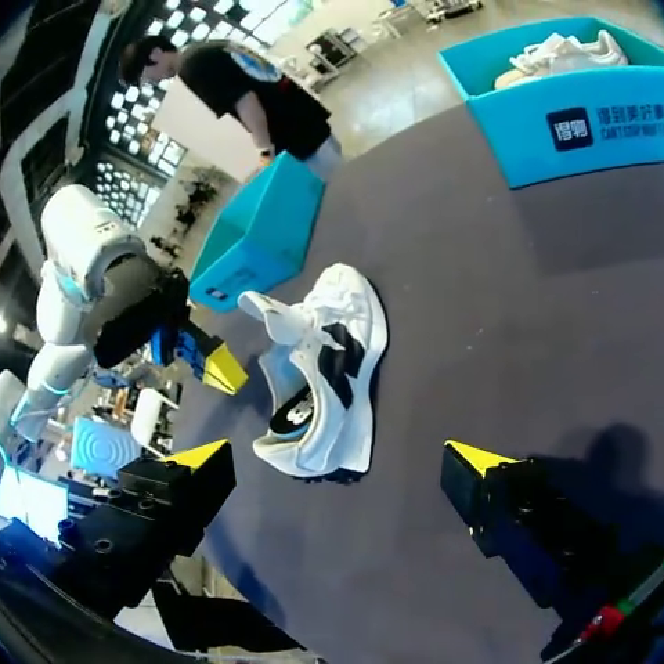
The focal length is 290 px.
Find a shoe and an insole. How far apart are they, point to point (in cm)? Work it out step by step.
Shoe: pixel (329, 338), depth ≈ 32.4 cm
Insole: pixel (289, 421), depth ≈ 30.1 cm
Gap across the image ≈ 9.9 cm
Depth gap = 32.4 − 30.1 = 2.3 cm
Total distance = √(gap across the image² + depth gap²) = √(9.9² + 2.3²) = 10.2 cm
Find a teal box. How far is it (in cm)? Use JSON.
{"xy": [256, 245], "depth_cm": 50.2}
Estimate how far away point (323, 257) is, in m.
0.537
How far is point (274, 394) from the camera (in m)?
0.329
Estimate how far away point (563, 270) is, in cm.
22.7
